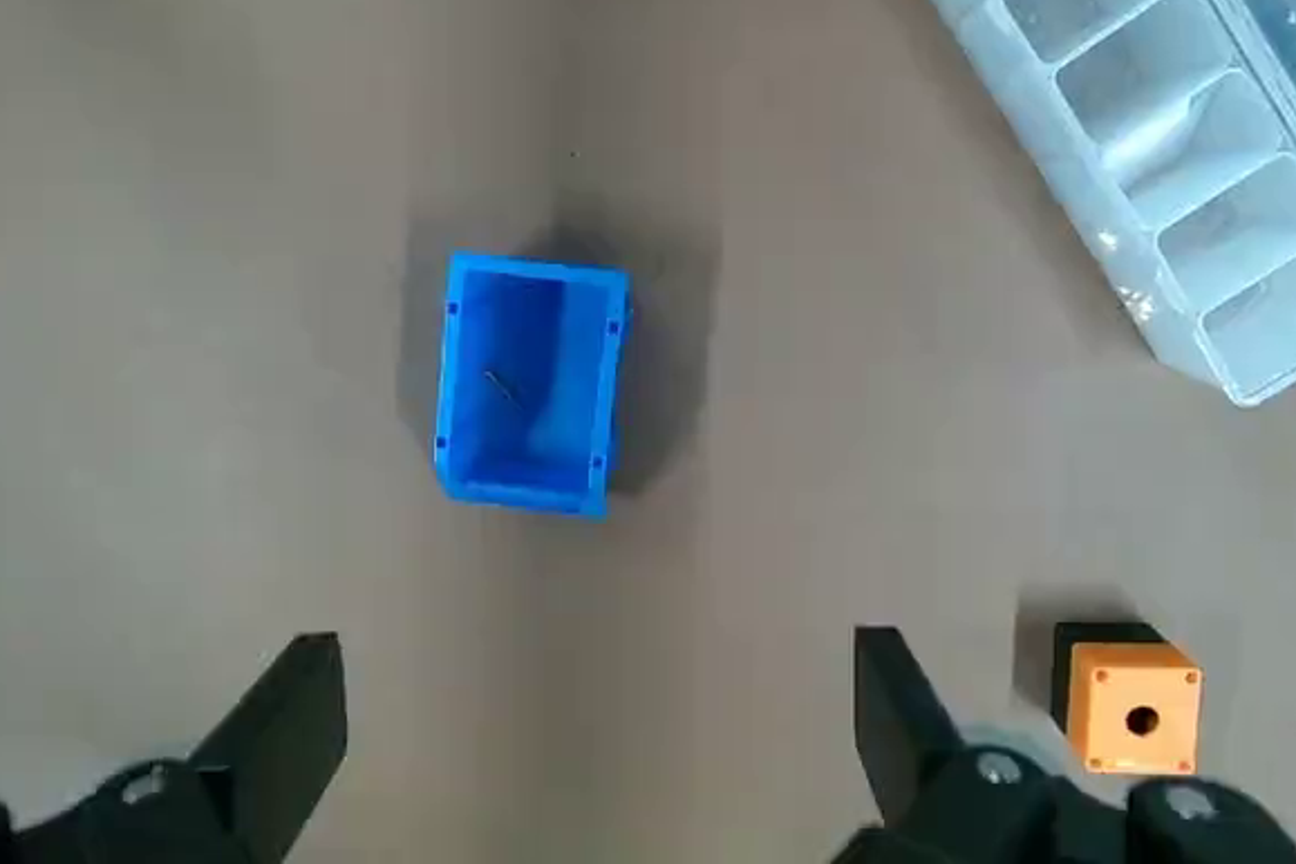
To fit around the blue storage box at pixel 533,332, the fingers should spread 110 mm.
